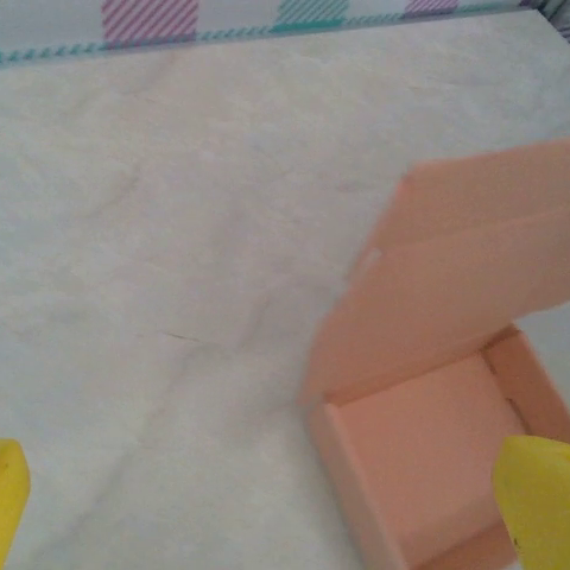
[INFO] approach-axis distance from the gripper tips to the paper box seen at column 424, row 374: 19.1 cm
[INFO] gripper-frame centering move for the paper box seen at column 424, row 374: 11.5 cm to the right, then 12.1 cm down
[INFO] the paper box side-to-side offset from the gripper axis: 11.5 cm to the right
